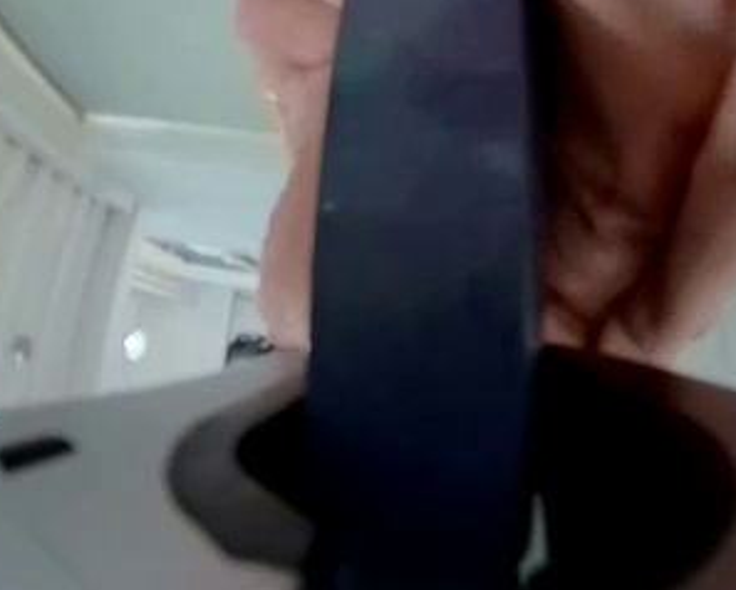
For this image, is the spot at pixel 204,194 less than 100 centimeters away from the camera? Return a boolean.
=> False
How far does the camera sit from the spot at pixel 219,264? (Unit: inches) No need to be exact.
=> 175 inches.
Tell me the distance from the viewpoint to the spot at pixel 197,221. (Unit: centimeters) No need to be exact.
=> 317 centimeters.
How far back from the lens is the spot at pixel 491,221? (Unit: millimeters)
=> 70 millimeters.
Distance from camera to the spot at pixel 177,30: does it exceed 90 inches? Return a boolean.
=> False
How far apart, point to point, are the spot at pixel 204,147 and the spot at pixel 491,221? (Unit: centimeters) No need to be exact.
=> 231 centimeters.
